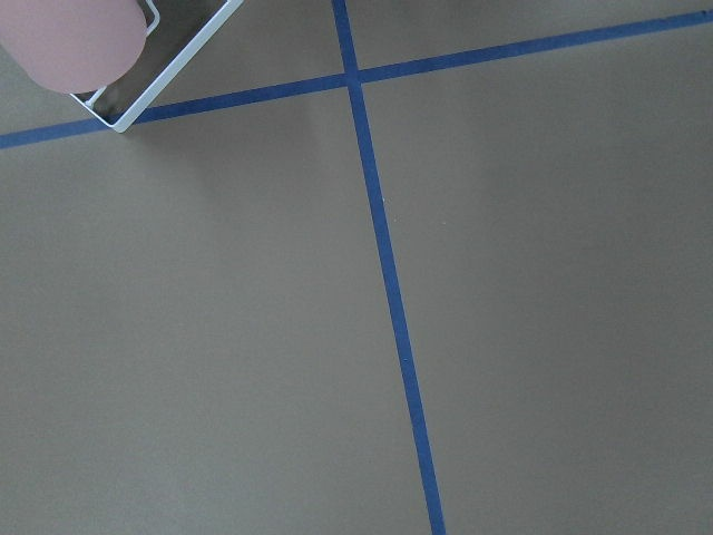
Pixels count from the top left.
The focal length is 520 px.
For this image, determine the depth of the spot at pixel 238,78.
15.0 inches
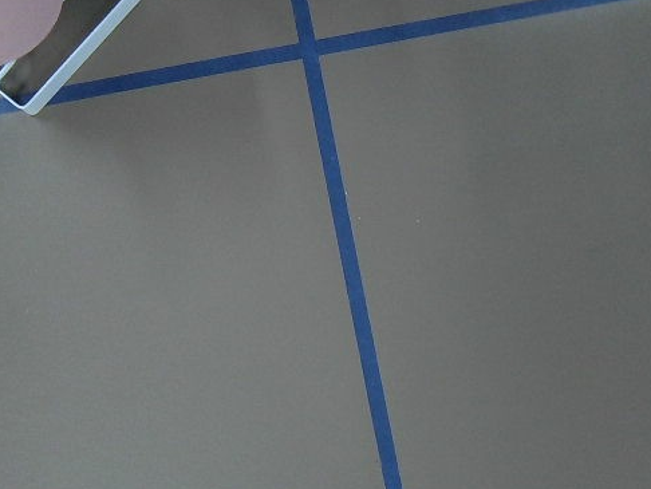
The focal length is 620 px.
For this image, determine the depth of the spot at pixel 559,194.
15.3 inches
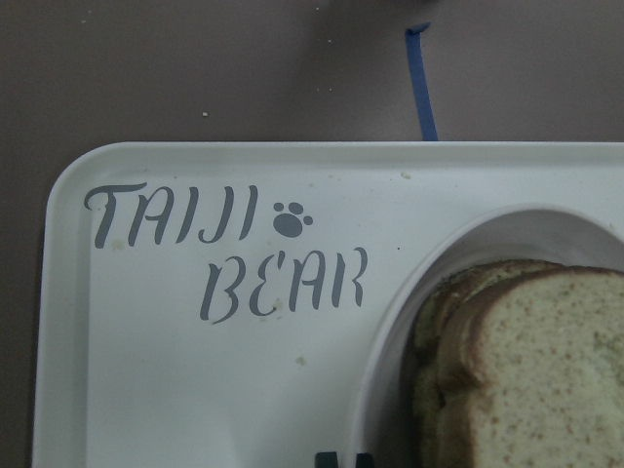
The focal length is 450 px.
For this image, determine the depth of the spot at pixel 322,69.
10.7 inches
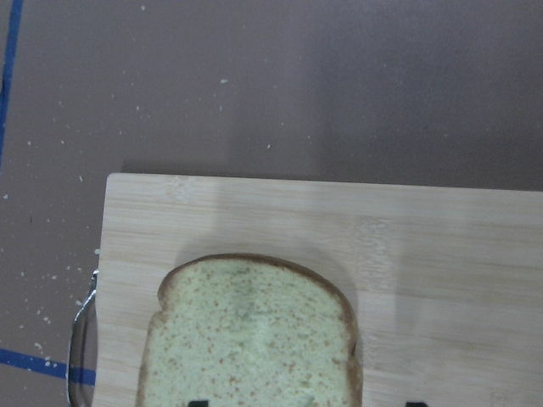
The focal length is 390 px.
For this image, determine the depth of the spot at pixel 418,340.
7.5 inches
